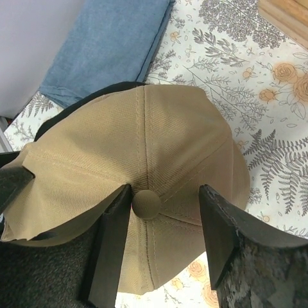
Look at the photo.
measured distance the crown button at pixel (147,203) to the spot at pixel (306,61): 32.7 cm
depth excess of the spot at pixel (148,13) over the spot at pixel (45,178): 23.6 cm
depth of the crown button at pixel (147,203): 14.4 cm
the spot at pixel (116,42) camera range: 43.7 cm
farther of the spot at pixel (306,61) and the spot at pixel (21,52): the spot at pixel (21,52)
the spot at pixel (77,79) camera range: 46.8 cm
